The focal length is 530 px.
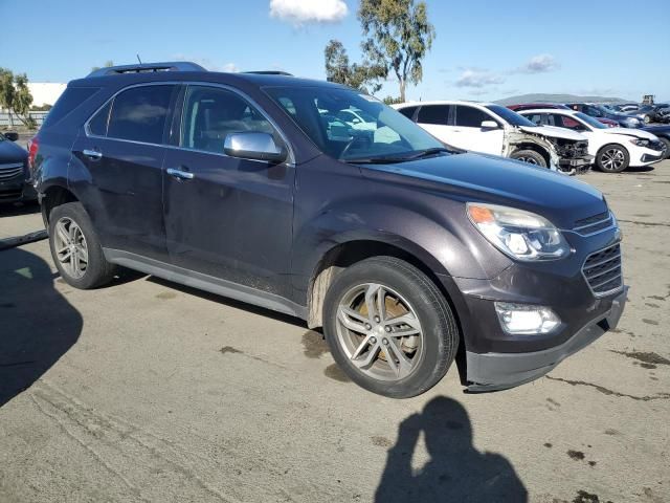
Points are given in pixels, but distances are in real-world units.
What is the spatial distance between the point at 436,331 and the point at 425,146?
1749mm

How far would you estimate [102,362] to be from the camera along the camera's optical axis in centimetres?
351

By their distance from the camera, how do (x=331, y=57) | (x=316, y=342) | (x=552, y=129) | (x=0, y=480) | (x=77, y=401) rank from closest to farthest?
(x=0, y=480) → (x=77, y=401) → (x=316, y=342) → (x=552, y=129) → (x=331, y=57)

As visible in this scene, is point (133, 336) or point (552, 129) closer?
point (133, 336)

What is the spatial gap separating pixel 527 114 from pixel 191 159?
12.5 meters

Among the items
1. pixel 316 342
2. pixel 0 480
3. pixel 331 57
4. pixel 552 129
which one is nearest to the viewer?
pixel 0 480

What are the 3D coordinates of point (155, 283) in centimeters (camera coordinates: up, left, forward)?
(-31, 173, 509)

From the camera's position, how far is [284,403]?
3004 mm

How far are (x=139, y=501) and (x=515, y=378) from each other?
1874 mm

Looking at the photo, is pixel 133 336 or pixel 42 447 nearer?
pixel 42 447

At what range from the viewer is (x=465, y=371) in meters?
3.36

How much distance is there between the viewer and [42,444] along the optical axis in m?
2.62

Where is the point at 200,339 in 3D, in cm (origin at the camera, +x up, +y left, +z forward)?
(-64, 98, 386)

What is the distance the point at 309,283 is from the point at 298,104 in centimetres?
126

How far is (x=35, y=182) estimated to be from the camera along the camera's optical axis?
193 inches

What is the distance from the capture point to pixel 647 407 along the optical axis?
2.92 meters

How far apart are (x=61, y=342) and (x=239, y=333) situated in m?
1.27

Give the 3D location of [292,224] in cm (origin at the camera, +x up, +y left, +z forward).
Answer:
(16, 26, 323)

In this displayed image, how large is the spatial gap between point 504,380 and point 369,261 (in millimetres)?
957

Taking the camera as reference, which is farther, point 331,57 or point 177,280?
point 331,57

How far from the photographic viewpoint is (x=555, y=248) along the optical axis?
8.83ft

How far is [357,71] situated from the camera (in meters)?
40.4

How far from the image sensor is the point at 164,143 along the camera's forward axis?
12.8 feet
